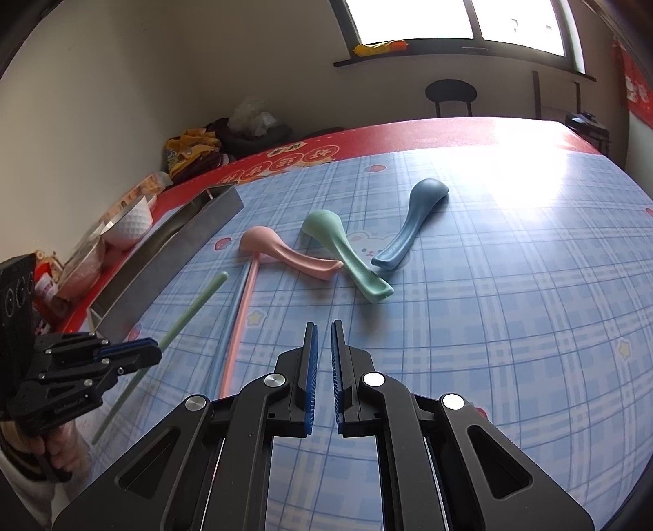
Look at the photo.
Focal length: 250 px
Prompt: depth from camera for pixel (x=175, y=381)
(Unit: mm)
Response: ~167 mm

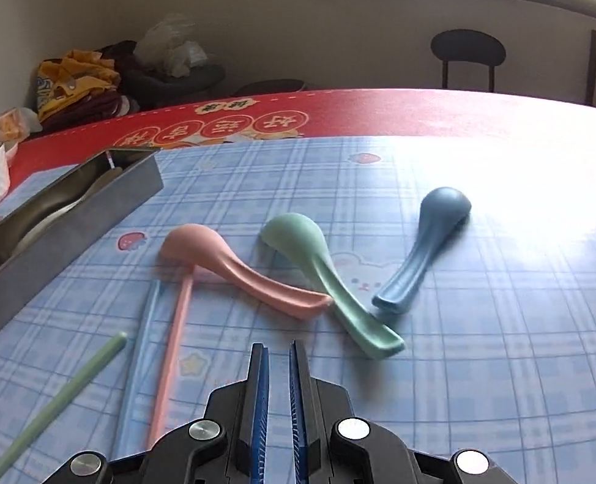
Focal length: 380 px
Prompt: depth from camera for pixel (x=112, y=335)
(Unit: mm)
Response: ~207 mm

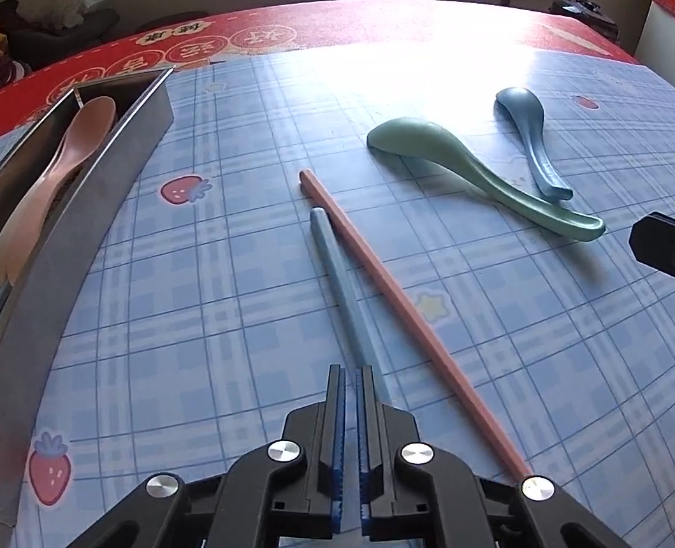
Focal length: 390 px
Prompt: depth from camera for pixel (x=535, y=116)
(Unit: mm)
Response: ~238 mm

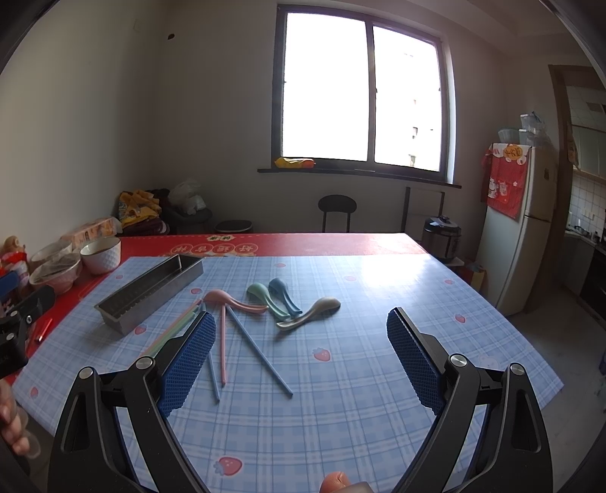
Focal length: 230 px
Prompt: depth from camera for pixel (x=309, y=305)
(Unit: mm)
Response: ~446 mm

